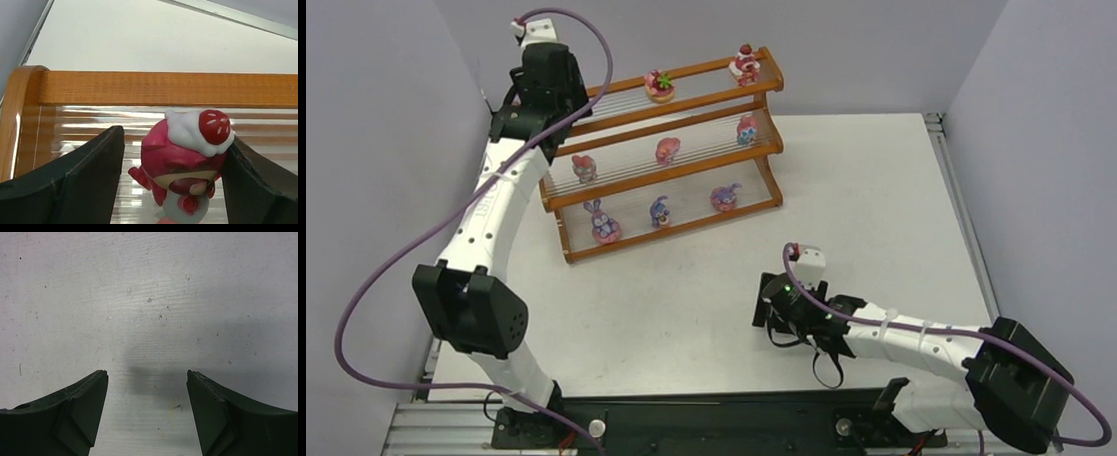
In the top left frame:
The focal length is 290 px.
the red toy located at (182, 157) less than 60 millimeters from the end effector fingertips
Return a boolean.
True
